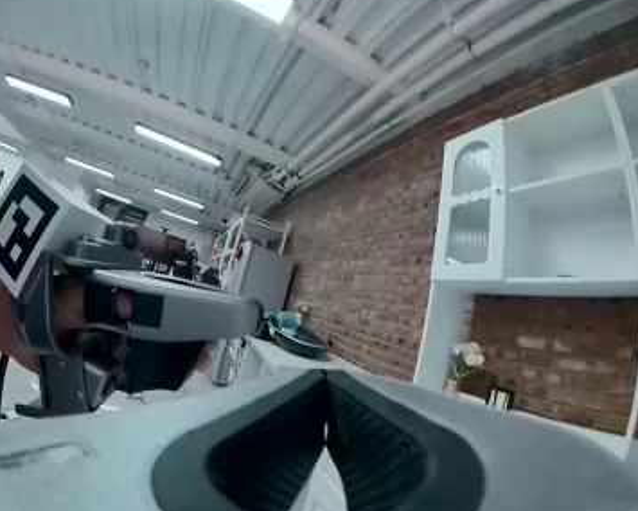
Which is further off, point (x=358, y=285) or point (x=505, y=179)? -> Point (x=358, y=285).
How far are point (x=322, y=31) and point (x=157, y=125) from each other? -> 3.09 m.
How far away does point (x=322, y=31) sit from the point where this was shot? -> 1.68 m.
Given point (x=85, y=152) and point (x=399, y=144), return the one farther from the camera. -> Point (x=85, y=152).
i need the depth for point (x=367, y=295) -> 1.96 m.
